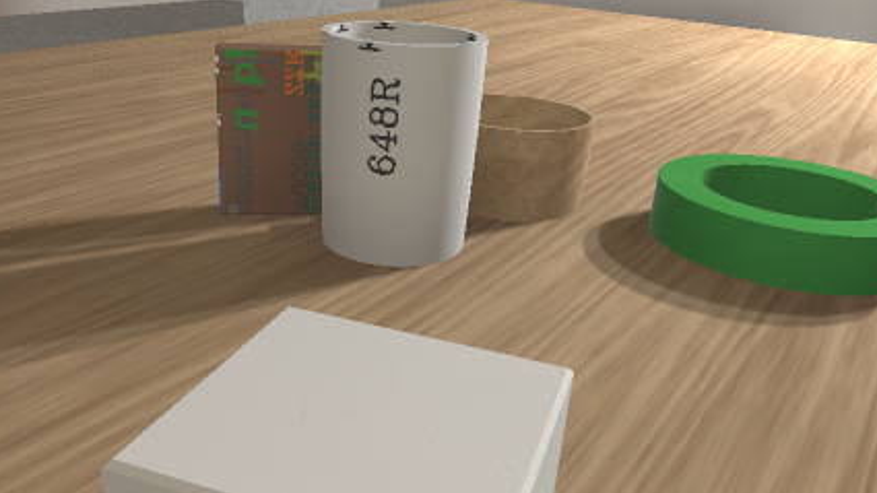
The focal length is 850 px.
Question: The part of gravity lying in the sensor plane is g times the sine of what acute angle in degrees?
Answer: 68

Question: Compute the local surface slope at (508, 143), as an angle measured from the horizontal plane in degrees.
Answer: 88

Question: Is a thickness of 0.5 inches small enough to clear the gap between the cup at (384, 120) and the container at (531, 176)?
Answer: Yes.

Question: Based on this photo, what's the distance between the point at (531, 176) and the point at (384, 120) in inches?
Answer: 3.7

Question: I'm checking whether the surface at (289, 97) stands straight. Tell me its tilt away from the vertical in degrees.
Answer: 0

